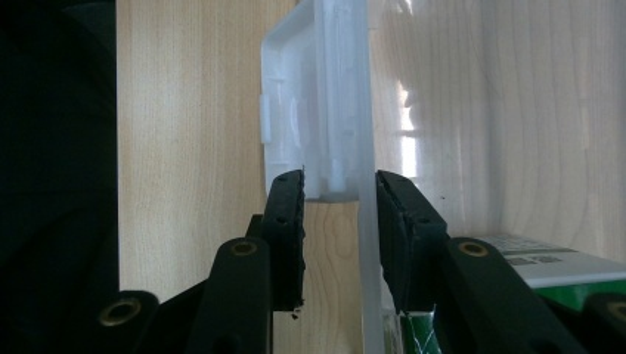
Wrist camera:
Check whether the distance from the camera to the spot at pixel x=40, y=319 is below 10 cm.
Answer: no
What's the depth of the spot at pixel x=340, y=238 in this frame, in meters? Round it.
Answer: Approximately 0.18 m.
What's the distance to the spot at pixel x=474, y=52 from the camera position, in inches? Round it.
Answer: 7 in or so.
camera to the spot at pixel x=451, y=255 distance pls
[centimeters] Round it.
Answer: Looks like 7 cm.
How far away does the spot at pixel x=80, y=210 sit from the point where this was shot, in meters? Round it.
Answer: I'd estimate 0.23 m.
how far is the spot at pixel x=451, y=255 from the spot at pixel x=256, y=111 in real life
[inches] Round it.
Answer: They're about 6 in apart.
